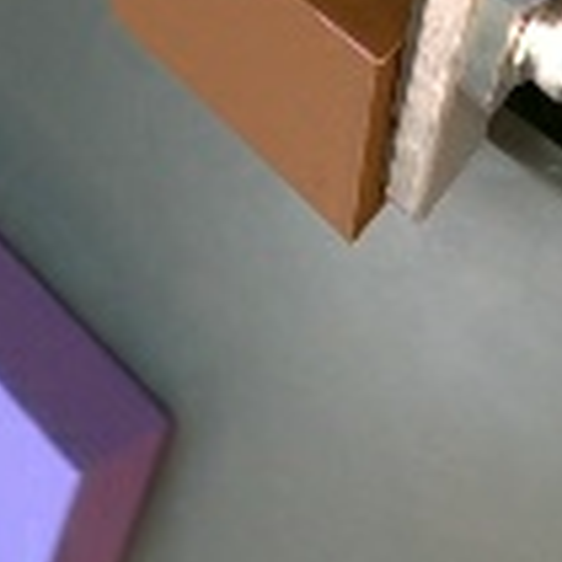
[INFO] distance from camera to the spot at (222,50) (centimeters): 14.8
[INFO] the spot at (29,99) depth (centimeters): 30.0
[INFO] viewer distance to the spot at (468,190) (centimeters): 23.8
[INFO] the spot at (141,99) camera depth (centimeters): 28.0
[INFO] the spot at (29,505) vs the spot at (131,259) farther: spot at (131,259)
